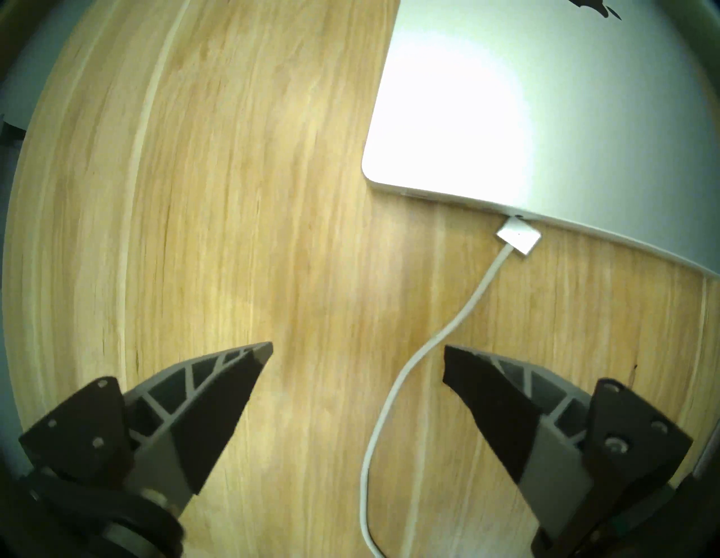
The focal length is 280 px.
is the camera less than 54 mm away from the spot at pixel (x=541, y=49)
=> No
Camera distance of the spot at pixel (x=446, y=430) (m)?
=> 0.127
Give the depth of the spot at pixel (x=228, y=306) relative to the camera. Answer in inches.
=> 5.8
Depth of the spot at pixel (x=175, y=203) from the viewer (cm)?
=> 15.7
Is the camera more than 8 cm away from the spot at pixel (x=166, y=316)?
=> Yes
